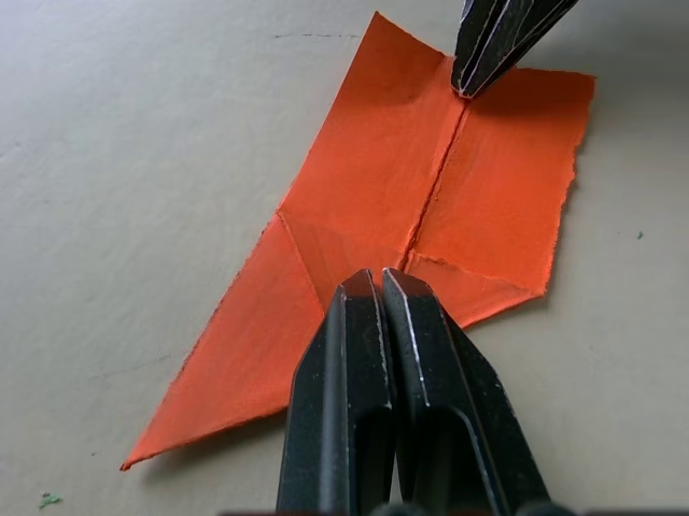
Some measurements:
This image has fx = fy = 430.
- What's the range from the camera to the spot at (236, 333)? Use a full sentence.
- The depth of the spot at (236, 333) is 0.104 m.
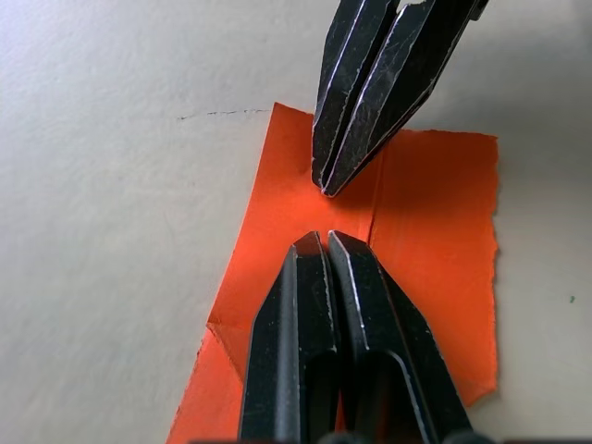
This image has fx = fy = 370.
- What's the range from the camera to the spot at (145, 179)? Use a full sentence.
- The depth of the spot at (145, 179) is 0.124 m.
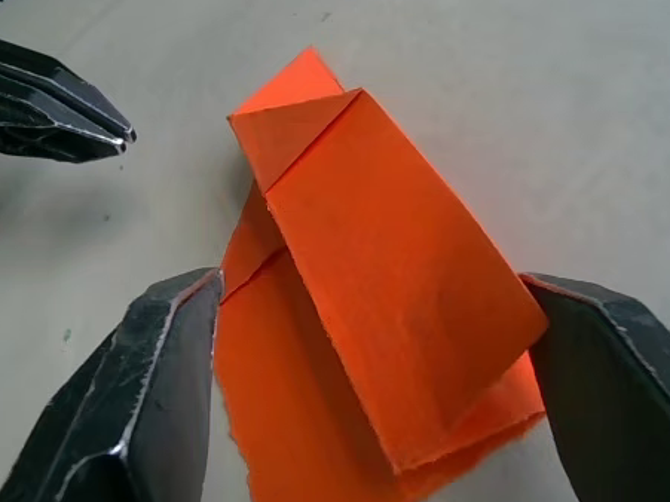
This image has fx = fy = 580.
- What's the range from the camera to the spot at (323, 6)? Use a full sentence.
- The depth of the spot at (323, 6) is 0.216 m.
